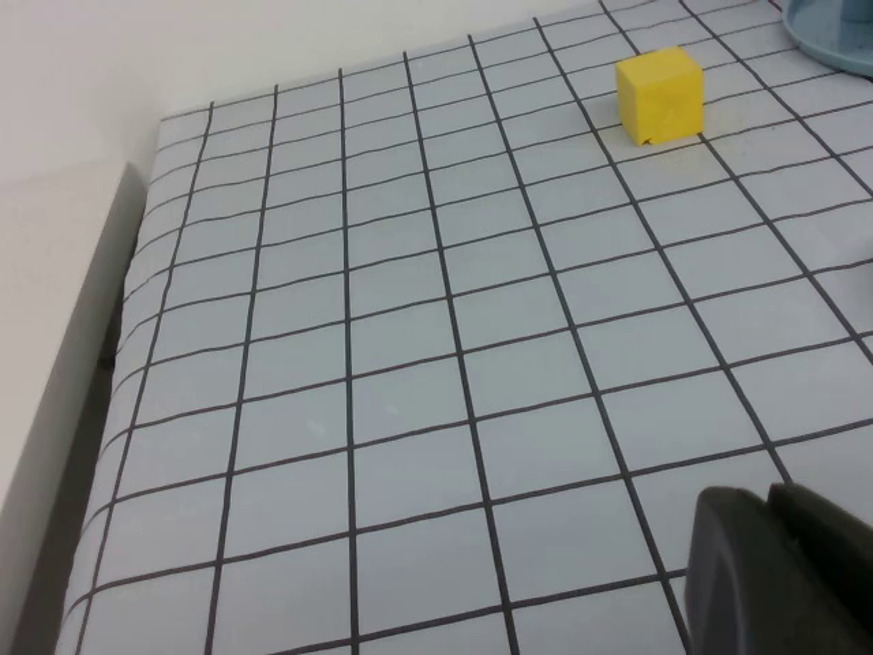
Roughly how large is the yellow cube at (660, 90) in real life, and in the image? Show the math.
Real span ≈ 4.9 cm
Edges: (657, 52), (664, 140)
Apparent span = √((664 − 657)² + (140 − 52)²) = 88 px
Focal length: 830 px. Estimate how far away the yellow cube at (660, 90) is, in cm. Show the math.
Depth = focal length × real span / apparent span = 830 × 4.9 / 88 = 46.2 cm
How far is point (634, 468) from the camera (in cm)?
29.4
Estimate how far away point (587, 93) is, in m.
0.530
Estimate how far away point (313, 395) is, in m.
0.365
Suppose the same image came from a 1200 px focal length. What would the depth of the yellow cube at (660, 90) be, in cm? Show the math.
Depth = focal length × real span / apparent span = 1200 × 4.9 / 88 = 66.8 cm
